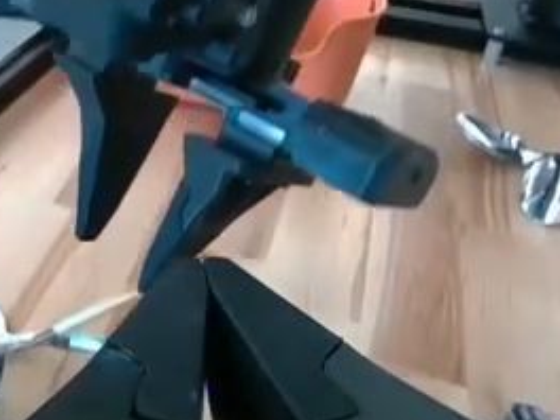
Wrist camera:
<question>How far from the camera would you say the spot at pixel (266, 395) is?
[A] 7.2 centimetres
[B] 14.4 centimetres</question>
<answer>[A]</answer>
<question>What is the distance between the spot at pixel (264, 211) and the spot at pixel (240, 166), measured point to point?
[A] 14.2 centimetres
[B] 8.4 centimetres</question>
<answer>[A]</answer>
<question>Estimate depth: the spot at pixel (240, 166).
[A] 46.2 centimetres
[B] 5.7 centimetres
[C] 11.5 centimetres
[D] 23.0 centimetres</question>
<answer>[D]</answer>
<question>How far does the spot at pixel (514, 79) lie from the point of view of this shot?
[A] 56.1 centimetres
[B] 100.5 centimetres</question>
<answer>[A]</answer>
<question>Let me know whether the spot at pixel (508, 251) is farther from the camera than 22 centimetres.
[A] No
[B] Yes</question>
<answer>[B]</answer>
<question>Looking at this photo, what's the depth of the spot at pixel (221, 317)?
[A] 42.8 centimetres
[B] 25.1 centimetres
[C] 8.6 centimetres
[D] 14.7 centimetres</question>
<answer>[C]</answer>
